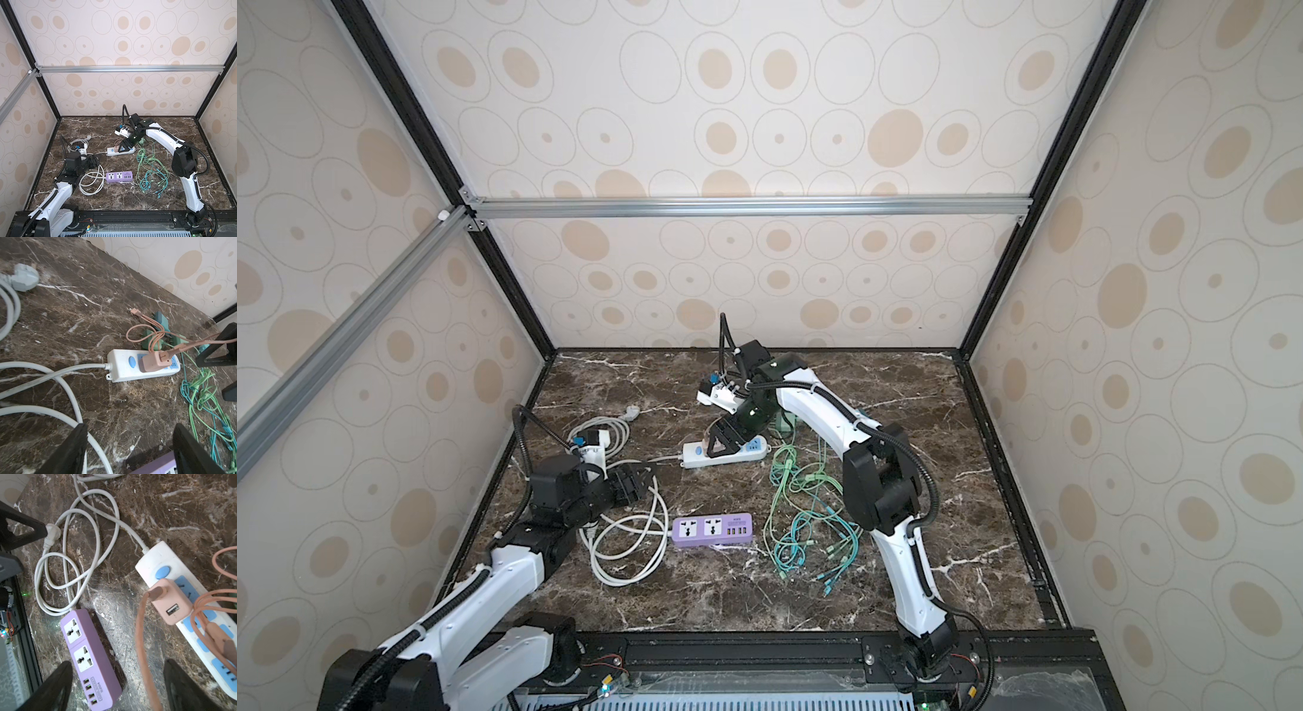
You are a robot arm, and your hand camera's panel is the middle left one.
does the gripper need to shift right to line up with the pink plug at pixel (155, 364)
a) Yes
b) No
a
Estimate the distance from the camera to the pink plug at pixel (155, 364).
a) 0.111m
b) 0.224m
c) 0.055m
b
